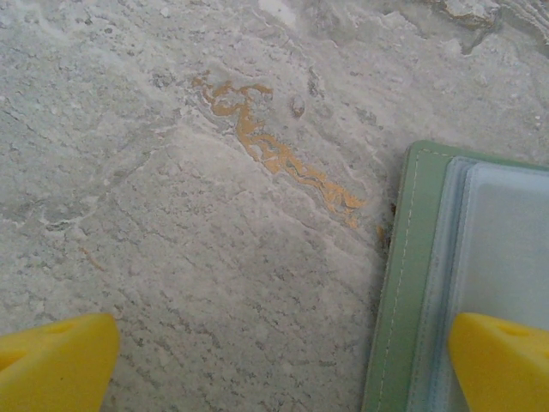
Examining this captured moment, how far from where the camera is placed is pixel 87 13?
0.393 ft

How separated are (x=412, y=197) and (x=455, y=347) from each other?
44mm

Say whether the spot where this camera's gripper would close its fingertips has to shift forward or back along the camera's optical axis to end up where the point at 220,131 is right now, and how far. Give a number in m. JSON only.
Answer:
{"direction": "forward", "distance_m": 0.020}

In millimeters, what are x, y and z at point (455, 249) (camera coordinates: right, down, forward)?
(53, 13, 100)

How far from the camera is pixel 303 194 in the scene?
0.110m

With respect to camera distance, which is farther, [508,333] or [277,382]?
[277,382]

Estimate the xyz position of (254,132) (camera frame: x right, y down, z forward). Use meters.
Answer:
(-0.008, -0.025, 0.113)

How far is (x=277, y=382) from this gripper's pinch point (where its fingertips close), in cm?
2.1

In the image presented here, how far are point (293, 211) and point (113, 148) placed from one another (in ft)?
0.210

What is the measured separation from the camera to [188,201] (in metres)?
0.110

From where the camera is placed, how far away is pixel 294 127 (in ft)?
0.372

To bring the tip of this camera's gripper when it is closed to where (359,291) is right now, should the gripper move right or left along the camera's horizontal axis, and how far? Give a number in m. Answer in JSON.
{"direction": "right", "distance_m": 0.024}

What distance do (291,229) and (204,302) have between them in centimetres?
3.6

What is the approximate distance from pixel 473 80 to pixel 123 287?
0.136 meters

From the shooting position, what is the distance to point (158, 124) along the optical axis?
11.4 centimetres

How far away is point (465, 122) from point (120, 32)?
0.124 metres

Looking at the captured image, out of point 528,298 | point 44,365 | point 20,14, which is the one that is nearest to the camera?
point 44,365

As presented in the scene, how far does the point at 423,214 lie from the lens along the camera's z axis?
4.04 inches

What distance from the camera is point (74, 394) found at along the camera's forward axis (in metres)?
0.076

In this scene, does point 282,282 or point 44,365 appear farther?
point 282,282

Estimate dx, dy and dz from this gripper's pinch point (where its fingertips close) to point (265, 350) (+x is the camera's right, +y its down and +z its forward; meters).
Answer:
(-0.005, 0.009, 0.010)

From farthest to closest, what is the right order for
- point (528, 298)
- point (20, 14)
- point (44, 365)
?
point (20, 14), point (528, 298), point (44, 365)

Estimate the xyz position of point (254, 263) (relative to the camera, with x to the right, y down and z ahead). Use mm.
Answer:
(-8, 18, 107)

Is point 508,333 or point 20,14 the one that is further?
point 20,14

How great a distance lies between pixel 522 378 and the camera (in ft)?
0.218

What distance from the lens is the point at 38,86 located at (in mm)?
116

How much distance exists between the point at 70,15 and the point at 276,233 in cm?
10.8
